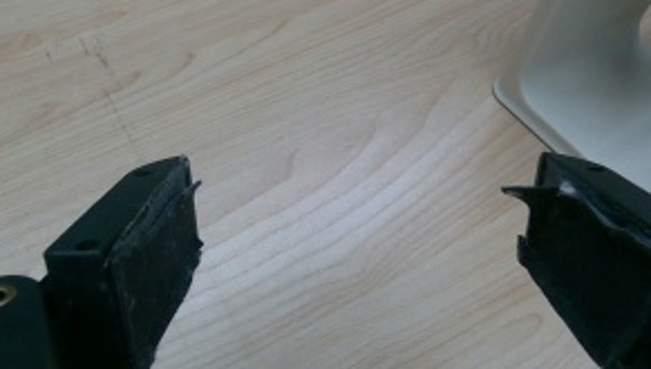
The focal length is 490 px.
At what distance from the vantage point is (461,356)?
0.656 ft

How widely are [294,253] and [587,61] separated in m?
0.203

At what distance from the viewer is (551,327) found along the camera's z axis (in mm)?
208

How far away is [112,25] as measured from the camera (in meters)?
0.308

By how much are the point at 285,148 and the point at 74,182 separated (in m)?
0.106

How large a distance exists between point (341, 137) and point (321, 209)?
0.047m

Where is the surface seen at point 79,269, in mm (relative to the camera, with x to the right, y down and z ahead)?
(-36, 12, 71)

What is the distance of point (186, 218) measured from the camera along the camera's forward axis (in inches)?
4.09

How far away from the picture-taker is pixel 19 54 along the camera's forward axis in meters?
0.289

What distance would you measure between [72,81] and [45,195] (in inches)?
3.06

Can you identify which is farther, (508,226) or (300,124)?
(300,124)

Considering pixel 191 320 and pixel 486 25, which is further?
pixel 486 25

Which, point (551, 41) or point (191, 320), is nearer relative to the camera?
point (191, 320)

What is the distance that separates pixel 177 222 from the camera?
0.098 m

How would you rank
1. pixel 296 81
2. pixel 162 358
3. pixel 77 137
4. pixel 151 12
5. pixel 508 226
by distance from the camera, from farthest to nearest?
pixel 151 12 > pixel 296 81 > pixel 77 137 > pixel 508 226 > pixel 162 358

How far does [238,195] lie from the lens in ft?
0.790

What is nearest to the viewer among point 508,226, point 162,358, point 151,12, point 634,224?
point 634,224

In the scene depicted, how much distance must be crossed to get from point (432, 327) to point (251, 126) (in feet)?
0.460

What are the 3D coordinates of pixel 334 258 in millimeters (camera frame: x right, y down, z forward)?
(4, 34, 223)

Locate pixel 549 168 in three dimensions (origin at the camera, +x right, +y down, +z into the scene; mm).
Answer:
(47, -3, 101)

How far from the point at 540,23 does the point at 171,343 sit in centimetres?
23.5

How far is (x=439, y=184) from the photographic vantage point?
0.249 meters

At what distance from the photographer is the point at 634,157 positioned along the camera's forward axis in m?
0.251
